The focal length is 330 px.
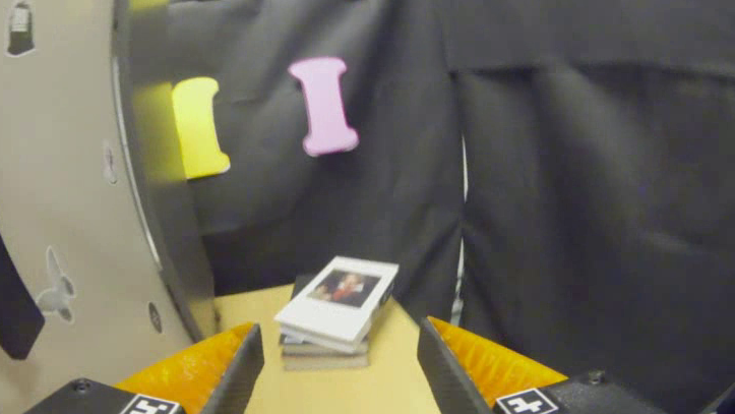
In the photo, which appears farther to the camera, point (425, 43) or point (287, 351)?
point (425, 43)

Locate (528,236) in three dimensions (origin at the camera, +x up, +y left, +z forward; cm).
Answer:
(-8.8, -42.5, 77.8)

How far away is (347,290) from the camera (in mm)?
584

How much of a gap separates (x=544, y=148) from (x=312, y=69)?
0.60 meters

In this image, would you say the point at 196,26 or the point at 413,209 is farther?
the point at 413,209

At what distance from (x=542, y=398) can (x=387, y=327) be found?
574 millimetres

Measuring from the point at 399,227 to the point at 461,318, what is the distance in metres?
0.52

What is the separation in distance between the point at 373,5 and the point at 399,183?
0.57 meters

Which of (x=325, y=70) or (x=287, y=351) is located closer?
(x=287, y=351)

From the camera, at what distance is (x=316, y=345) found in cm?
50.6

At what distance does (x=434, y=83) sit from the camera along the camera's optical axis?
822 mm

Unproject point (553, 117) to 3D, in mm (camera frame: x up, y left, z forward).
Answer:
(223, -426, 620)

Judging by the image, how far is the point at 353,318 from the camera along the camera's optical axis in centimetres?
51.9

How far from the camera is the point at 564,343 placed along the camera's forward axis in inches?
27.50

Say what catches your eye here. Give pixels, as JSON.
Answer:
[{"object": "door", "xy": [74, 165]}]

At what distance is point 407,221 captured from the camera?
0.91 metres

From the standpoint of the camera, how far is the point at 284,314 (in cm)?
51.8

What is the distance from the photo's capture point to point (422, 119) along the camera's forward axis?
2.780 ft
